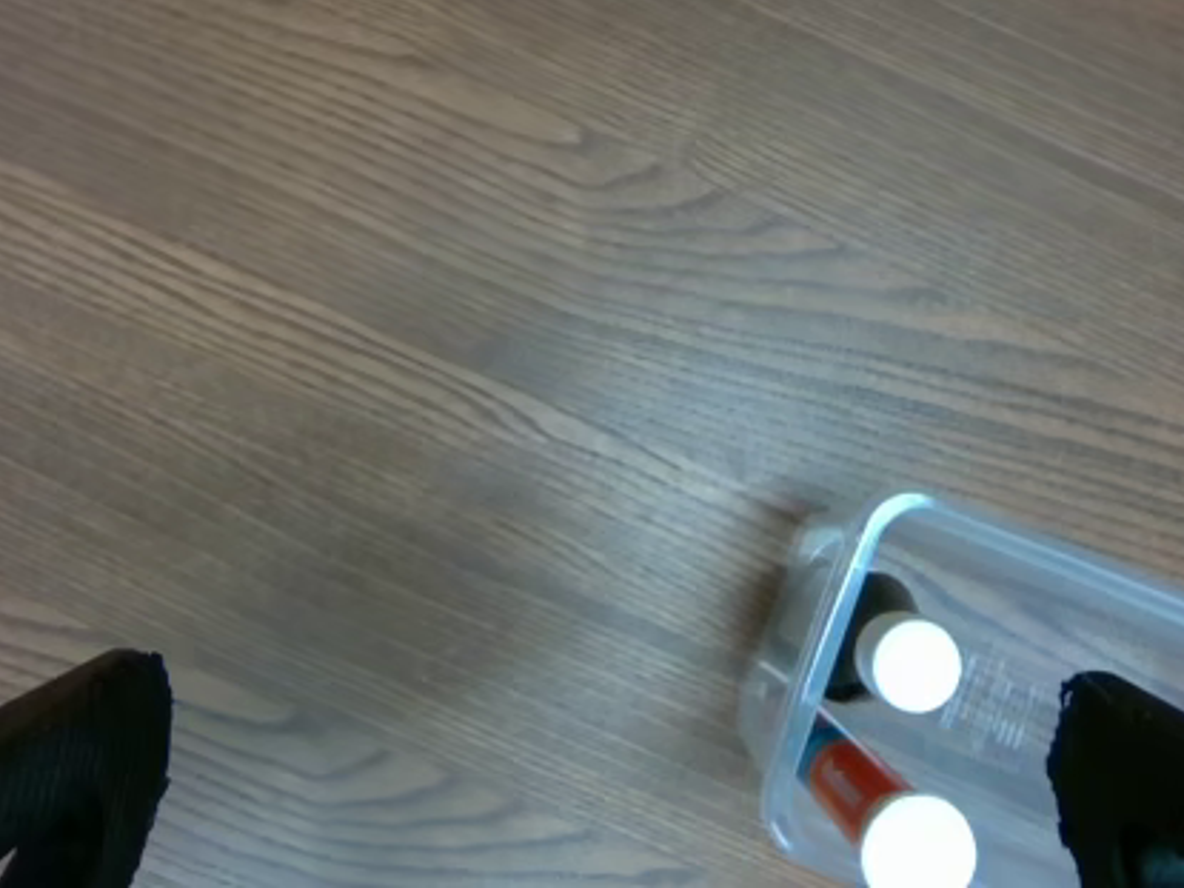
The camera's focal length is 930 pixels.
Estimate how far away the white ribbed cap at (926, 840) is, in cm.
27.6
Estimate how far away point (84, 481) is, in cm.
38.8
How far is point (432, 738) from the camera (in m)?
0.392
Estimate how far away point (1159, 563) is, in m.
0.432
